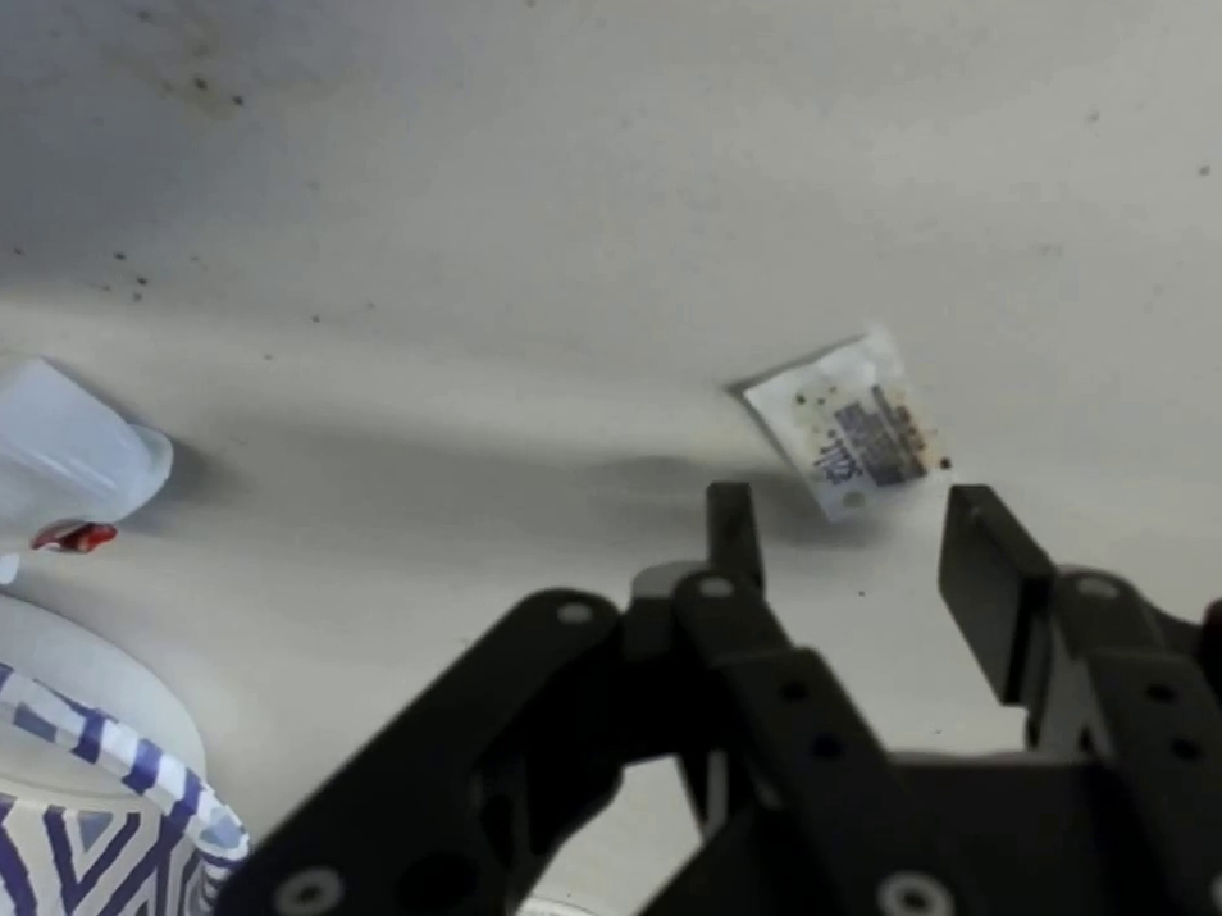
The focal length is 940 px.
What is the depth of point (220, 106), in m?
0.141
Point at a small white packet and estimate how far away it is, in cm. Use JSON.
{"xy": [842, 423], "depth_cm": 17.0}
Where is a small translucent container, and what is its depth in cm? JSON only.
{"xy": [41, 443], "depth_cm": 16.7}
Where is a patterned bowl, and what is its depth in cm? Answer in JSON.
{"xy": [17, 774], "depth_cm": 27.5}
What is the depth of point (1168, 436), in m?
0.167
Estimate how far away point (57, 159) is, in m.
0.149
